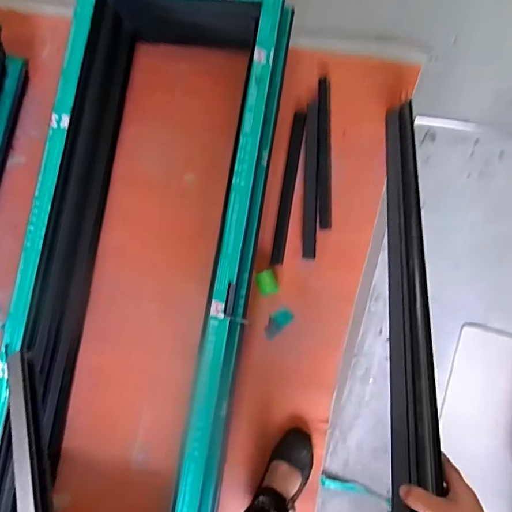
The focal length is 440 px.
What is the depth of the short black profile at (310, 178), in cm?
108.8
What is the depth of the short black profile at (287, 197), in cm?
109.4
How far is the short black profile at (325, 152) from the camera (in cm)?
108.8
